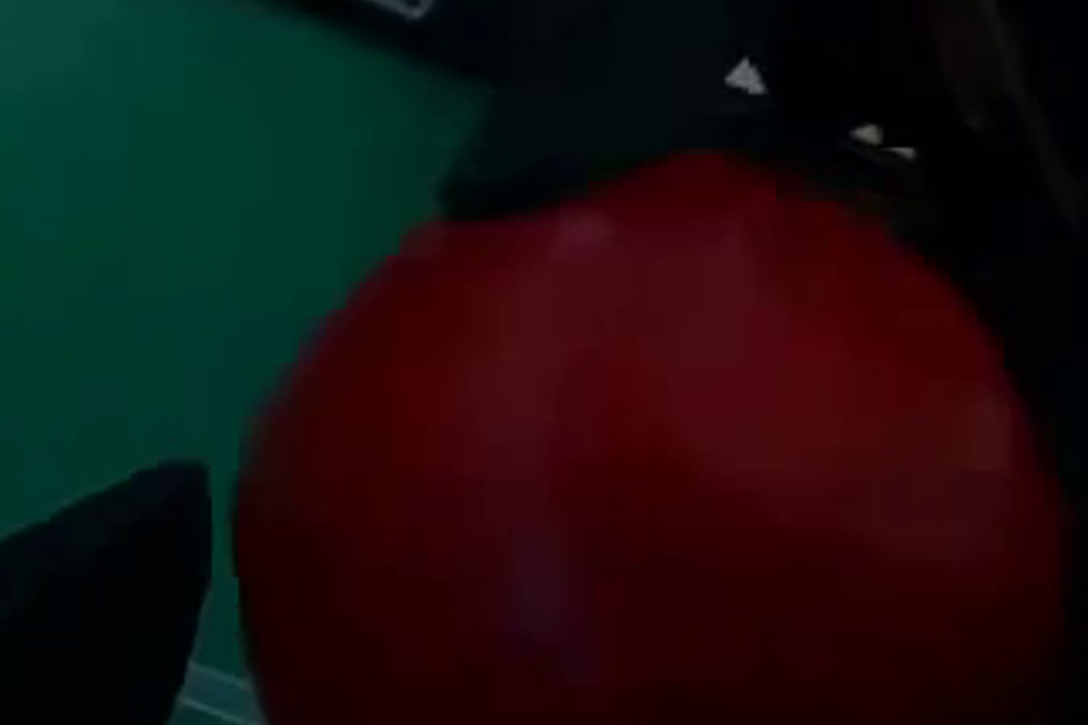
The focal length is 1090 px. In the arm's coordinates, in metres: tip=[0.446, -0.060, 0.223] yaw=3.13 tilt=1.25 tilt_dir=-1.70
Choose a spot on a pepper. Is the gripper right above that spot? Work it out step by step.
Pepper: at (659, 542)
Going straight down, the gripper lands at: (615, 522)
Gap right in the image ≈ -0.007 m (measured parallel to the ground, though from here the point appears right of the landing spot)
Gap up in the image ≈ -0.021 m
Image right, in the arm's axes = (cos(yaw), sin(yaw)) = (cos(3.13), sin(3.13)) = (-1.000, 0.012)
Image up, in the arm's axes = (-sin(yaw), cos(yaw)) = (-0.012, -1.000)
Move = gap right × image right + gap up × image up = -0.007 × (-1.000, 0.012) + (-0.021) × (-0.012, -1.000) = (0.007, 0.021) m
Target = tip + move = (0.446, -0.060) + (0.007, 0.021) = (0.453, -0.039) m
Length of the move = √(0.007² + 0.021²) = 0.022 m
Lined up (within 0.02 m)? 0.022 ≥ 0.02, so no
